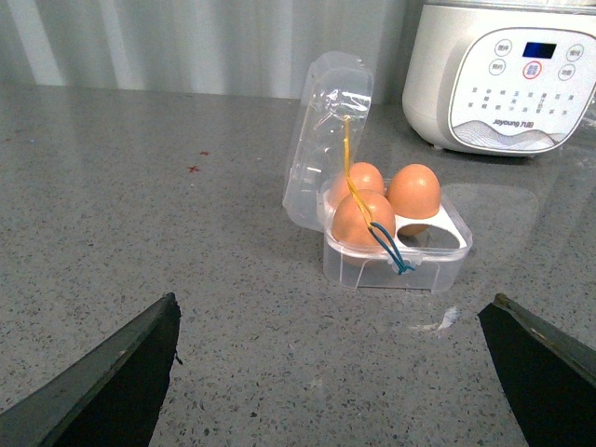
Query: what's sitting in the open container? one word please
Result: eggs
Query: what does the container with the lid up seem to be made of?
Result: it looks like it's made of clear plastic.
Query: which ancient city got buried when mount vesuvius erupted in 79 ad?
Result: pompeii was buried by the eruption.
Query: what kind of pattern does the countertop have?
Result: fine grey speckles
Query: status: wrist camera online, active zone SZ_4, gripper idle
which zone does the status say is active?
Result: SZ_4
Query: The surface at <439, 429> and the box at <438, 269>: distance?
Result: Approximately 98mm
